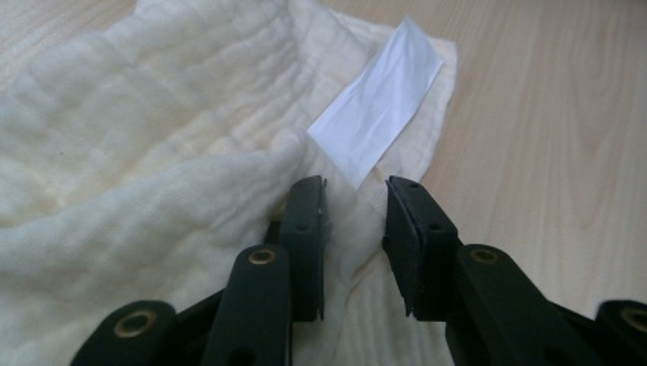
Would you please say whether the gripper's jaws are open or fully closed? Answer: The gripper's jaws are open, with a gap between them.
Depth-wise, which is further back, pixel (x=626, y=58) or pixel (x=403, y=334)? Answer: pixel (x=626, y=58)
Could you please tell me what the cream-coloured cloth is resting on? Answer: The cream-coloured cloth is resting on a light surface with a wood-grain look.
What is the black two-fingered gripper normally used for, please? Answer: Grasping and holding objects
From the camera's point of view, is the smooth white label at (x=377, y=99) or pixel (x=344, y=261) farther away? Answer: the smooth white label at (x=377, y=99)
